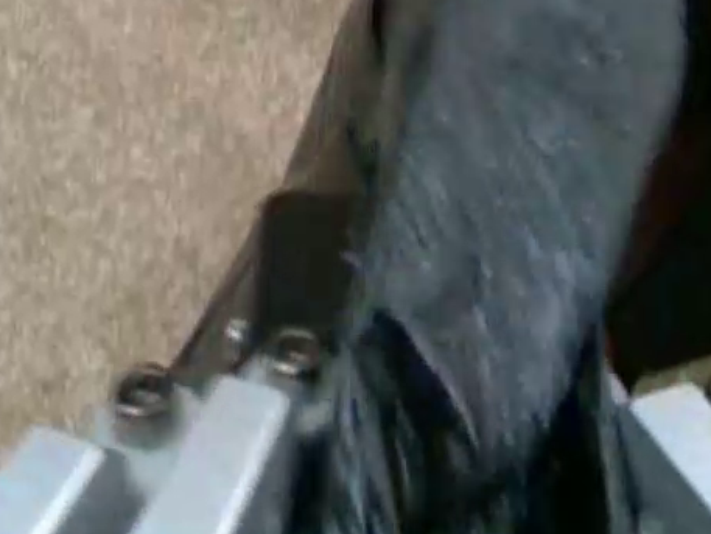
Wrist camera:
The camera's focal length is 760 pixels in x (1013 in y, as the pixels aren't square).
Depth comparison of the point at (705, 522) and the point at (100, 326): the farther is the point at (100, 326).
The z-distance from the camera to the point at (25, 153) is 33.9 cm.
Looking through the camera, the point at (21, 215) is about 33.3 cm away.
